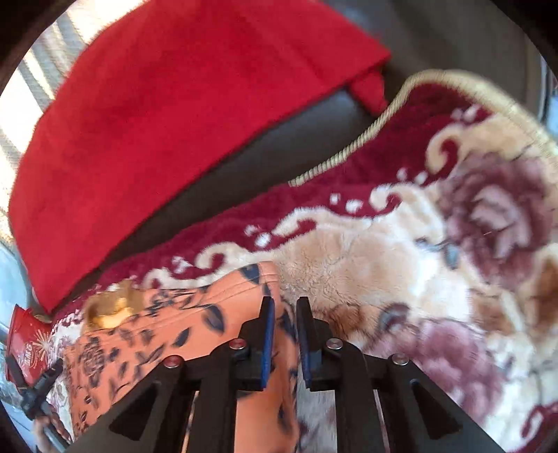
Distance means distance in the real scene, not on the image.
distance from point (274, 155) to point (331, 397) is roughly 30 cm
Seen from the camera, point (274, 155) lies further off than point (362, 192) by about 8 cm.
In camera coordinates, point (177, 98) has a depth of 25 cm.
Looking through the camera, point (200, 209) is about 32 cm away.
